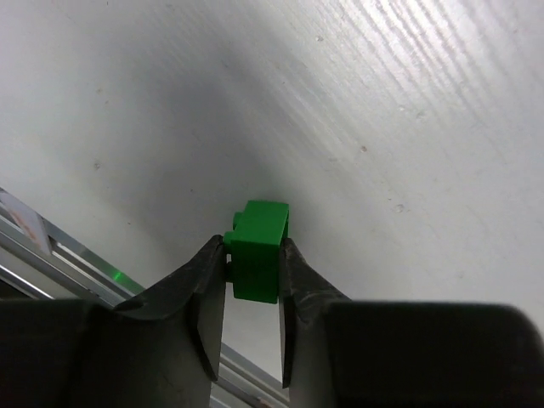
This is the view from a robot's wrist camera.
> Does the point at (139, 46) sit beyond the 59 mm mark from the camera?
yes
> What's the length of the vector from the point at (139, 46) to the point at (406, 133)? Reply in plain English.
Straight line: 112 mm.
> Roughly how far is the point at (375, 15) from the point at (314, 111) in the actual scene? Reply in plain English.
It comes to 39 mm.
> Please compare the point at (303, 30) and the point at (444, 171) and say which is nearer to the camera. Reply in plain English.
That would be the point at (303, 30).
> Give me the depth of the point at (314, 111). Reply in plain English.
136 mm, roughly.
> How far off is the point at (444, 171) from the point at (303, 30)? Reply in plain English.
Roughly 84 mm.
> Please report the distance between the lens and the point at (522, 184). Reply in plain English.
Roughly 145 mm.
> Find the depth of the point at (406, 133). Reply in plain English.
It's about 138 mm away.
